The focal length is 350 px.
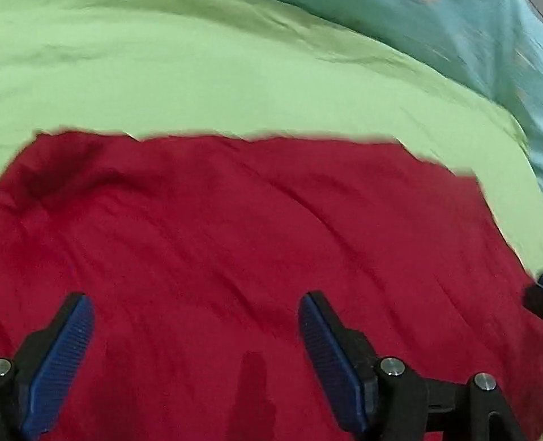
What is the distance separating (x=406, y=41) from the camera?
55.7 centimetres

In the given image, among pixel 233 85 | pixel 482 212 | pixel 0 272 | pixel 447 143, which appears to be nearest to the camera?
pixel 0 272

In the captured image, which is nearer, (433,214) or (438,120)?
(433,214)

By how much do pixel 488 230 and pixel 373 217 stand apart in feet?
0.511

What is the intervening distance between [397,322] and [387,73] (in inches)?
19.14

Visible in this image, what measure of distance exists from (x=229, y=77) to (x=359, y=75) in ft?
0.786

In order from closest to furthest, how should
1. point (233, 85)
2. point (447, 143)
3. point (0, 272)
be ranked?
point (0, 272) → point (233, 85) → point (447, 143)

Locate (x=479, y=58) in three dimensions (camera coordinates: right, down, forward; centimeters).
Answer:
(50.2, -35.3, 63.8)

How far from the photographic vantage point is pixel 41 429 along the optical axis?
0.053 meters

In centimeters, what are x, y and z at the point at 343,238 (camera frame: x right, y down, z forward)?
(4.3, 1.0, 20.2)

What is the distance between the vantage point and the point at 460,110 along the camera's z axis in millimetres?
619

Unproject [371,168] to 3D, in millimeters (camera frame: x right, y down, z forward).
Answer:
(74, -36, 248)

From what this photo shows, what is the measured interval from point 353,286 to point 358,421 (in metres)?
0.123

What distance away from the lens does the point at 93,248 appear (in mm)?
145

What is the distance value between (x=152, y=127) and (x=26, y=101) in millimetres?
126

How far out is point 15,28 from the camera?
267 mm

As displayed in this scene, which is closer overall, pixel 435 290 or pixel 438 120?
pixel 435 290

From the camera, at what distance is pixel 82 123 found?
0.267m

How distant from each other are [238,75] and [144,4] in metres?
0.162

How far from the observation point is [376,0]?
47.2 centimetres

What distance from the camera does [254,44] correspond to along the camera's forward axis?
16.96 inches

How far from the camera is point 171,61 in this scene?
349 millimetres
